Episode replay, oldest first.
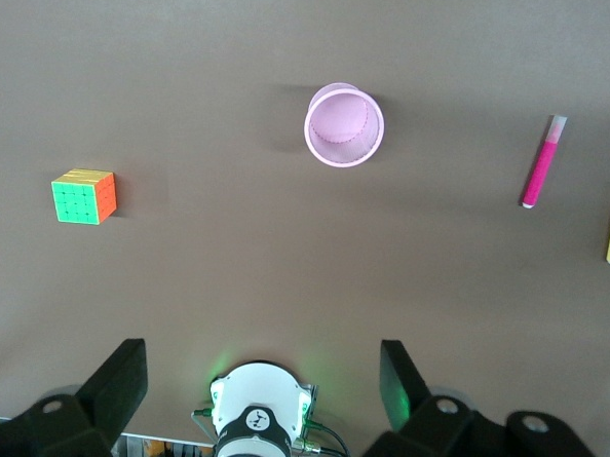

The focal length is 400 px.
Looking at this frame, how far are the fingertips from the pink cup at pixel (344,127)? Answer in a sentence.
The pink cup at pixel (344,127) is 426 mm away.
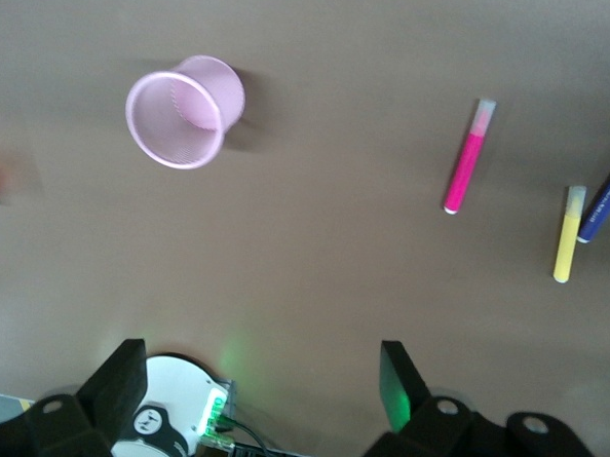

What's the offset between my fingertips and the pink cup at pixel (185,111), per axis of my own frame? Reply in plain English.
106 mm left, 153 mm up and 296 mm forward, relative to the hand.
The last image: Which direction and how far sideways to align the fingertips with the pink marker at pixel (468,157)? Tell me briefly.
Estimate: 203 mm right.
